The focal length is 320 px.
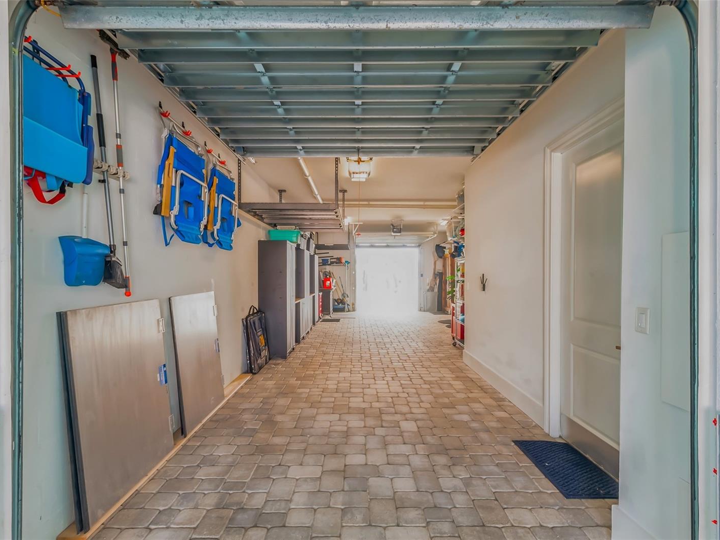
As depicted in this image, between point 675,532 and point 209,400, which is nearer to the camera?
point 675,532

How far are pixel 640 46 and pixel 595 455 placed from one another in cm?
251

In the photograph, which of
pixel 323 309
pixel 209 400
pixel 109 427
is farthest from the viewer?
pixel 323 309

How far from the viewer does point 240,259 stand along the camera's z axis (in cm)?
423

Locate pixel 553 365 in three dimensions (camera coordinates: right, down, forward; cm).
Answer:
(159, 79, 259)

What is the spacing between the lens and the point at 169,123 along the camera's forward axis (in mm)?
2539

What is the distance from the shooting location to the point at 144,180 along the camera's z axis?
2.30 meters

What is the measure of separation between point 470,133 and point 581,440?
2.85m

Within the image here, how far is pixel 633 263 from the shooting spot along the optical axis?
1.57 meters

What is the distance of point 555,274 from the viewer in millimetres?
2591

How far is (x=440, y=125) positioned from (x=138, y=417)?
3259mm

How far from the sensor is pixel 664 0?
1.26 metres

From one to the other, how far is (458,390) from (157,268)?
327cm

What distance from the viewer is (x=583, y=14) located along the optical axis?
1411 millimetres

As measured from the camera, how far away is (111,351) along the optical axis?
184 cm

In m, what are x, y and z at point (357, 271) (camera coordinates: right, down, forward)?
(-0.09, 0.07, 12.27)

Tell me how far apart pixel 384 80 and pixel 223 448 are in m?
3.00

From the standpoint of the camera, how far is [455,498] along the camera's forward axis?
190cm

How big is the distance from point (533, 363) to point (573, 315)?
631mm

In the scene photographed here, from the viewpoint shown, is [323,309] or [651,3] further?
[323,309]

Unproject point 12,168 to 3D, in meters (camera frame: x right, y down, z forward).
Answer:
(-1.29, -0.38, 1.19)

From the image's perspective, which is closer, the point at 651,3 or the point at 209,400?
the point at 651,3

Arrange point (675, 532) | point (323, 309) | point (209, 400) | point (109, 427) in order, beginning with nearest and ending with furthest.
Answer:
point (675, 532)
point (109, 427)
point (209, 400)
point (323, 309)
